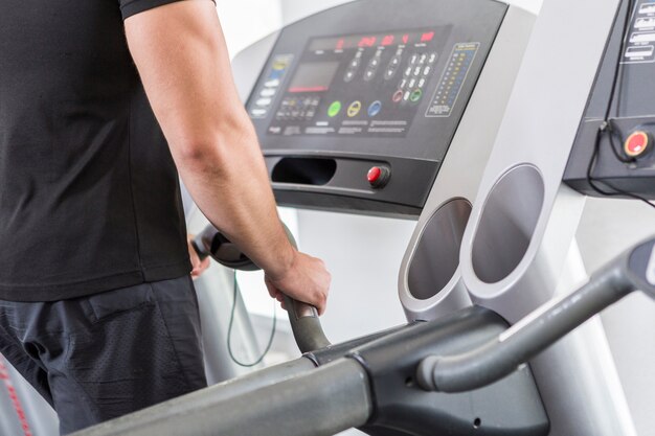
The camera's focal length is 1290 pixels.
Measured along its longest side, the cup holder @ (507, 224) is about 0.6 feet.
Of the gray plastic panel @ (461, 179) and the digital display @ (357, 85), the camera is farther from the digital display.
